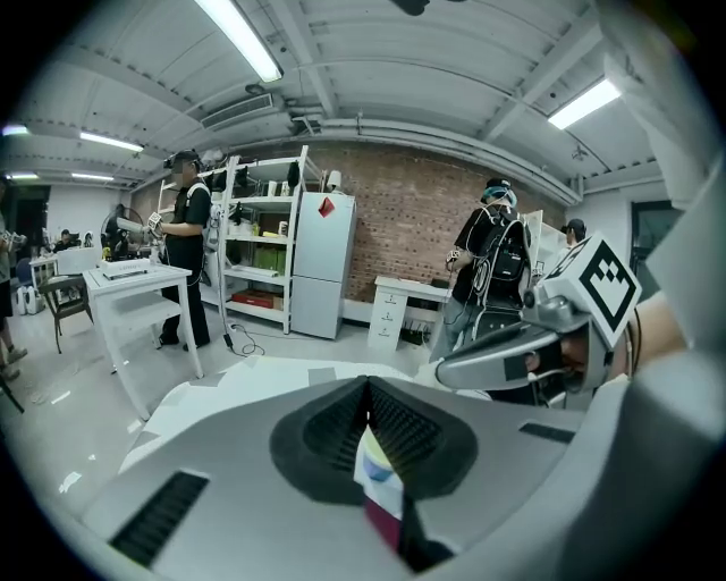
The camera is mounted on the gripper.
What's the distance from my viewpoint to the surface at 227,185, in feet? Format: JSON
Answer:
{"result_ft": 4.9}
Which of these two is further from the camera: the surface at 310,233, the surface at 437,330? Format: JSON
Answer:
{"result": "surface at 437,330"}
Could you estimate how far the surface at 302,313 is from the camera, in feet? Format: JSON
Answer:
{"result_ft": 5.9}
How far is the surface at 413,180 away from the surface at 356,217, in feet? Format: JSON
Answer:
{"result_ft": 3.0}
